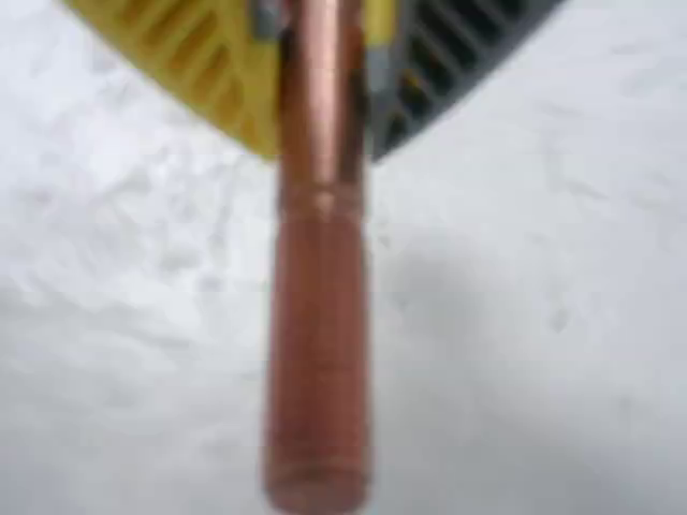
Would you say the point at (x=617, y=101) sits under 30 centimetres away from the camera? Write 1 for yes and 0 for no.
1

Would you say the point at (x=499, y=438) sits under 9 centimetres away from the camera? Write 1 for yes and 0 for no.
0

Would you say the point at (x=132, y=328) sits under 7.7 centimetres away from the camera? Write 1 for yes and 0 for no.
0

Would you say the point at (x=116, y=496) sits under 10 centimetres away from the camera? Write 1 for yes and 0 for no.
0

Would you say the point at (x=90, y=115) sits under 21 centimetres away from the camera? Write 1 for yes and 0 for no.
1

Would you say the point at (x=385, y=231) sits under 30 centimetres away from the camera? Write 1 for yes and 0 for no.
1

